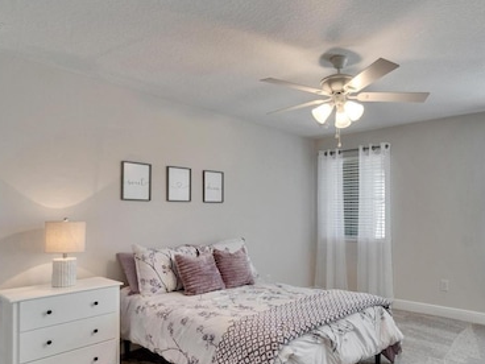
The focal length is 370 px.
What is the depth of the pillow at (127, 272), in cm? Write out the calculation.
Edge pixels: (124, 252), (131, 294)
Actual size: about 38.2 cm
Size in the image = sqrt((131 - 124)^2 + (294 - 252)^2) = 43 px
Distance from the camera = focal length * actual size / size in the image = 370 * 38.2 / 43 = 328.7 cm
